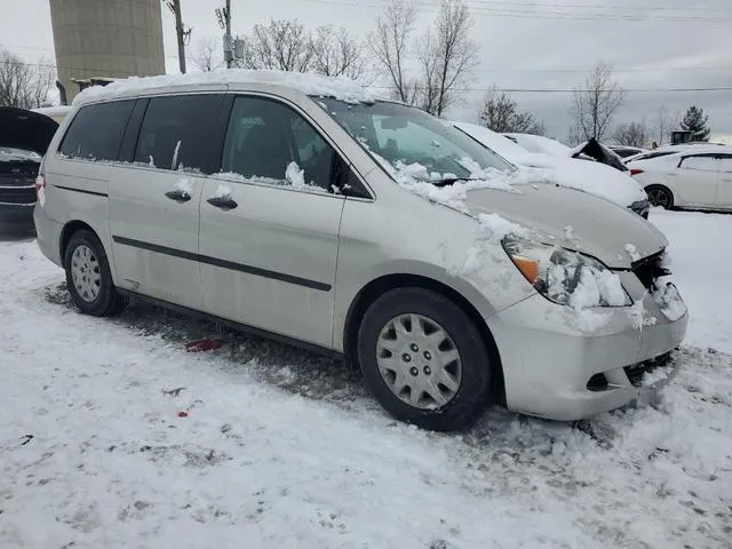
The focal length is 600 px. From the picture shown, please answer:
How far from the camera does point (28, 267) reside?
690 cm

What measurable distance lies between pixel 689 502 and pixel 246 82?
10.9 ft

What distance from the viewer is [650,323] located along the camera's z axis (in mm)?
2883

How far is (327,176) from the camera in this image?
11.1 ft

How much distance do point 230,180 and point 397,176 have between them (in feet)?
3.76

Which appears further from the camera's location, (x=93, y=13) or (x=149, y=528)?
(x=93, y=13)

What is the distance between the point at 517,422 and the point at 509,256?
3.19ft

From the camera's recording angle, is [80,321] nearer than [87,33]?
Yes

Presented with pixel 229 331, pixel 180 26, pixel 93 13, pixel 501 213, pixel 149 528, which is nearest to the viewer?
pixel 149 528

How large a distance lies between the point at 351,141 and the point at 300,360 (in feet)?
5.02

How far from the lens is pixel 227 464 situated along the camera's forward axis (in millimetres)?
2762

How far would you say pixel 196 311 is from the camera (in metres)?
4.08

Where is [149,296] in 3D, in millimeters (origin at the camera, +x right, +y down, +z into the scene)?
(-1588, 163, 4398)

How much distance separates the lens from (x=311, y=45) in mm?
48531

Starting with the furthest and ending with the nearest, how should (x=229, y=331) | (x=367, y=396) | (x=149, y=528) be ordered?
(x=229, y=331) → (x=367, y=396) → (x=149, y=528)

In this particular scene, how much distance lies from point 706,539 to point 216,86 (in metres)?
3.67

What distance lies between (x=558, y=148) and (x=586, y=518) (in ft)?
28.4

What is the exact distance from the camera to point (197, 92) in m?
4.14

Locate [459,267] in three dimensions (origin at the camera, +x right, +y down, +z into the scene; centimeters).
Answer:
(44, -4, 284)

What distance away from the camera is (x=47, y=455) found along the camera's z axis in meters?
2.82

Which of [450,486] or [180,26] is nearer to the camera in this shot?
[450,486]

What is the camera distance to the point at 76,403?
3373mm

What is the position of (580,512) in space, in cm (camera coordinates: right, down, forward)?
(88, 98, 246)
